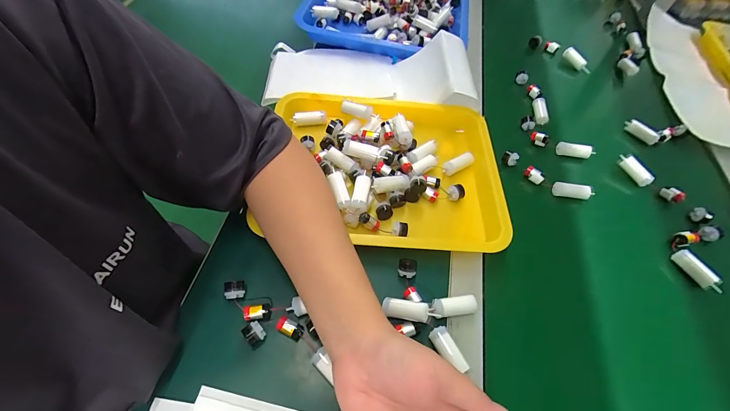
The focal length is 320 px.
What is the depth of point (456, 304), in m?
0.36
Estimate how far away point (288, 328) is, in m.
0.34
